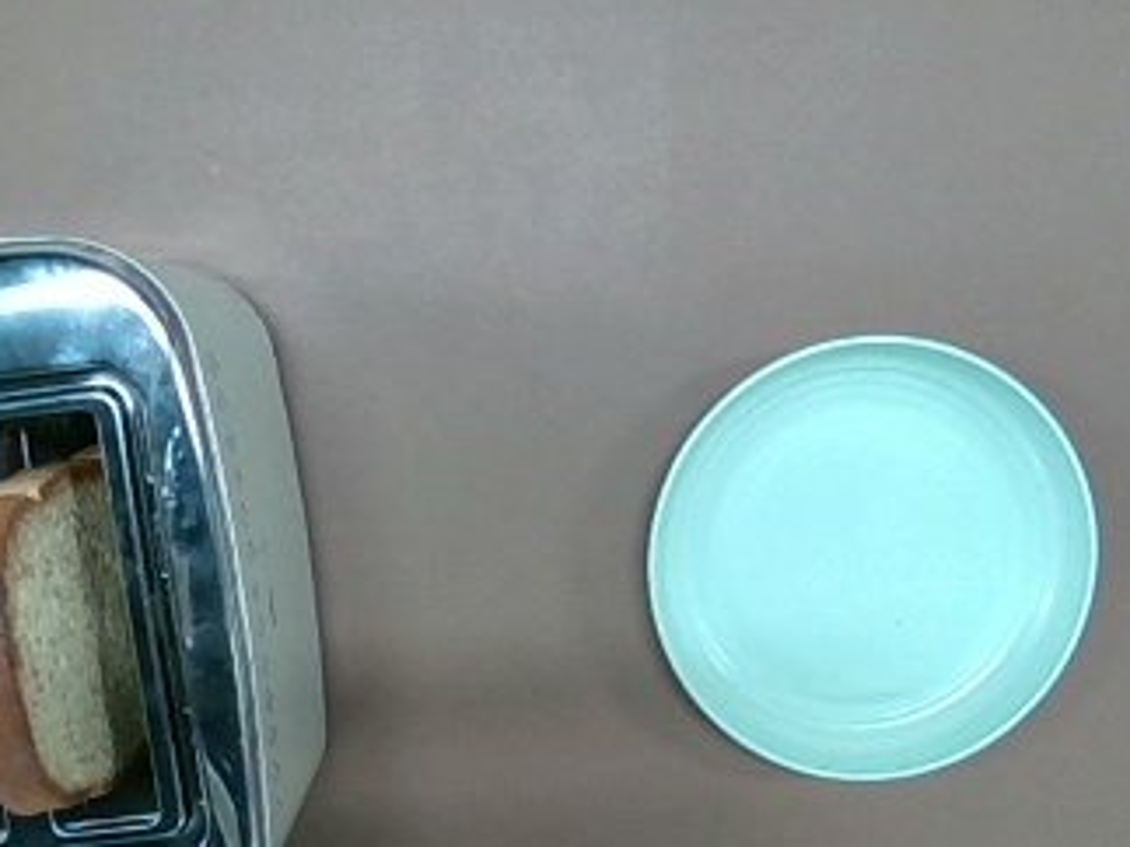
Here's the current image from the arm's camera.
### Of the left or right border of the picture, which does the plate at pixel (876, 523) sit away from? Return JSON.
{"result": "left"}

### If you stood opposite the camera facing the lens, which side is the plate at pixel (876, 523) on, left or right? Return JSON.
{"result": "left"}

